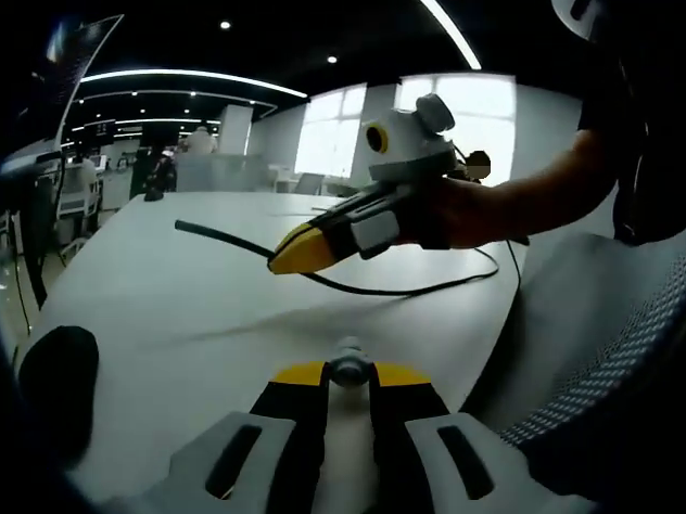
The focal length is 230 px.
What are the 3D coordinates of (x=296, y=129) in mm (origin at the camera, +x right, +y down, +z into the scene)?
(-1060, -2899, 4584)

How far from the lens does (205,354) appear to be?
0.128 m

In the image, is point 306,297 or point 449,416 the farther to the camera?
point 306,297

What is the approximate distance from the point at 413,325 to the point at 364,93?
4.092m

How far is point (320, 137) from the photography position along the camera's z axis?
4.101 m

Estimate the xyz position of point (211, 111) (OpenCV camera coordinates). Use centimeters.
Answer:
(-385.5, -424.4, 486.3)

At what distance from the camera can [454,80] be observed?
6.904ft

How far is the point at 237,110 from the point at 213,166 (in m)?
5.482

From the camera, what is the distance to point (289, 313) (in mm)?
199

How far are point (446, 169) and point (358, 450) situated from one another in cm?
20.6

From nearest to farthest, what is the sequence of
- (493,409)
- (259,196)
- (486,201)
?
(493,409) < (486,201) < (259,196)

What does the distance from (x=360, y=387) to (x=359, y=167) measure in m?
3.660

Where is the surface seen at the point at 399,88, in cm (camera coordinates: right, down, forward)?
(84.3, -255.5, 270.8)

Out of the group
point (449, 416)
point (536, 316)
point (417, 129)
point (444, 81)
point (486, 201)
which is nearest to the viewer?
point (449, 416)

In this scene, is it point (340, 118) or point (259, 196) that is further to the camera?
point (340, 118)

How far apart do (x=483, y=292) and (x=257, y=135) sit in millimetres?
7274

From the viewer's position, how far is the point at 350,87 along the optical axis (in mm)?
3325

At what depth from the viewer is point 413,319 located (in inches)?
8.82

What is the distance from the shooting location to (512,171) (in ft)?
6.088

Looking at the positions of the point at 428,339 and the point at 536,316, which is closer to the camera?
the point at 428,339

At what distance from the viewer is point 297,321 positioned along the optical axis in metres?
0.191

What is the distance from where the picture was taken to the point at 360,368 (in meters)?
0.111

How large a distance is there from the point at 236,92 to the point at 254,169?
200.55 inches
